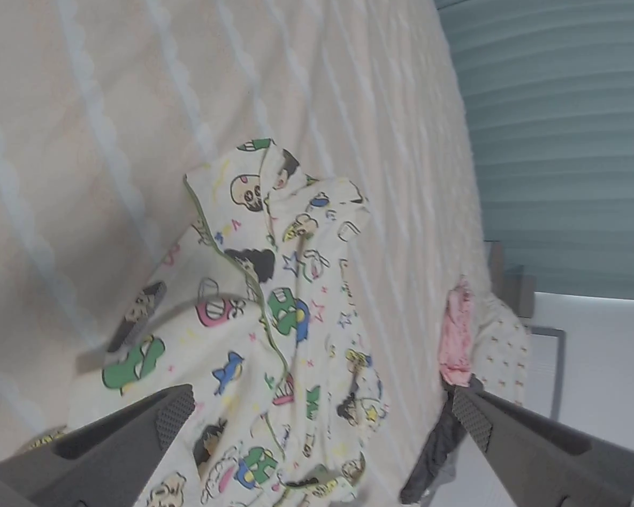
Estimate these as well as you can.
Estimate how far from the lens point (464, 298) is. Use cm. A rough figure will do. Leave out the unit.
=> 79
Taking depth into account, what's the distance between point (389, 263) and point (398, 23) in cm? A rough figure will do. Leave out the unit.
=> 55
Compare the depth of point (398, 23) and point (198, 275). Which is farther?
=> point (398, 23)
What's the depth of point (214, 373) in this frame in cm? A rough figure will do. Leave out the unit.
=> 21
What distance separates point (73, 181) from the camera in cm? A rough figure will do. Leave out the unit.
=> 15
depth from camera for point (117, 312)
Use cm. A rough figure will do. Leave out the unit.
=> 18
